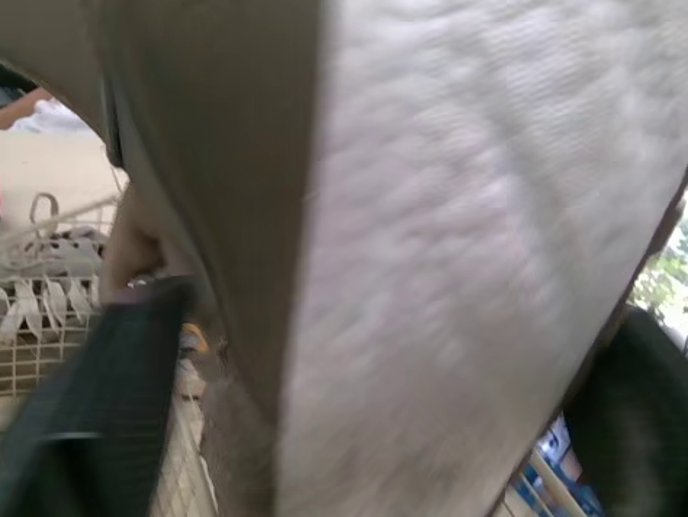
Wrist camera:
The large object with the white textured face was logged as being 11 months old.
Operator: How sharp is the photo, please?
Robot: Rather blurry, especially up close.
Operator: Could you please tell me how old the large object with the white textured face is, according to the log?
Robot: According to the log, it is 11 months old.
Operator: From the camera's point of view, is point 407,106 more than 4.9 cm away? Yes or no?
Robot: Yes.
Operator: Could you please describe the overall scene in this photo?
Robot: A large object with a white, textured face and a smooth grey-brown side fills most of the view, very close to the camera. Dark, blurry shapes, probably the gripper's fingers, sit at the lower left and right. Behind them are cream-coloured wire racks or baskets holding assorted items, with a patch of greenery at the right edge.
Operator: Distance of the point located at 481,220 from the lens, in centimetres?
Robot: 7 cm.
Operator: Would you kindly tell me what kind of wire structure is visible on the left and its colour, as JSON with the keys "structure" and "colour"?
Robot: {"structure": "wire rack or basket", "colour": "cream"}
